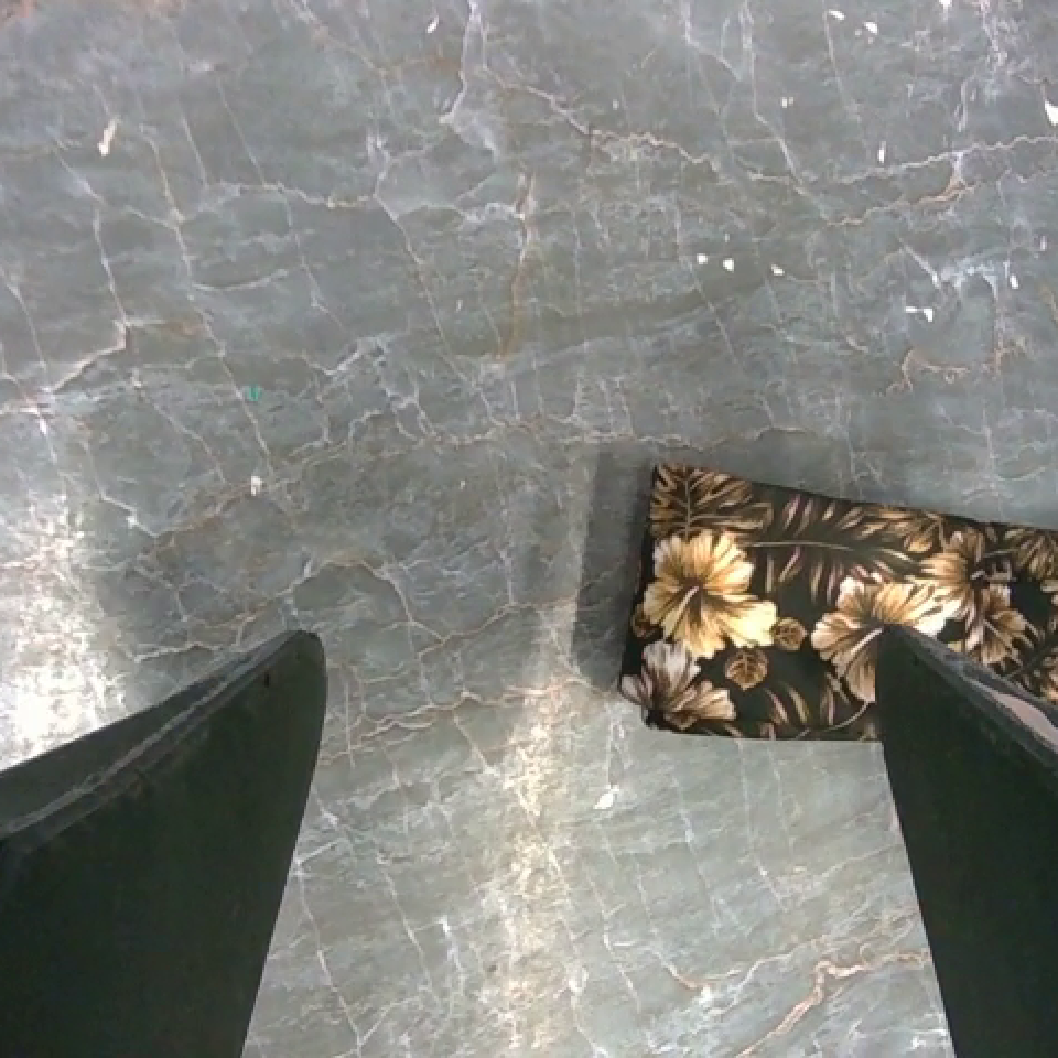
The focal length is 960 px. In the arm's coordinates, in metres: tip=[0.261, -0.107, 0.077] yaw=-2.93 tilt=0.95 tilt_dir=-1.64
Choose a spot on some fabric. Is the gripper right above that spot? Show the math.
Fabric: pixel (783, 571)
Spot straight below the gripper: (488, 619)
Gap right in the picture: about 0.050 m
Gap up in the picture: about 0.011 m
Picture right, in the arm's axes = (cos(yaw), sin(yaw)) = (cos(-2.93), sin(-2.93)) = (-0.978, -0.210)
Picture up, in the arm's axes = (-sin(yaw), cos(yaw)) = (0.210, -0.978)
Move = gap right * picture right + gap up * picture up = 0.050 * (-0.978, -0.210) + 0.011 * (0.210, -0.978) = (-0.047, -0.021) m
Target = tip + move = (0.261, -0.107) + (-0.047, -0.021) = (0.214, -0.128) m
Distance to move = sqrt((-0.047)^2 + (-0.021)^2) = 0.051 m
Lined up (within 0.02 m)? 0.051 >= 0.02, so no
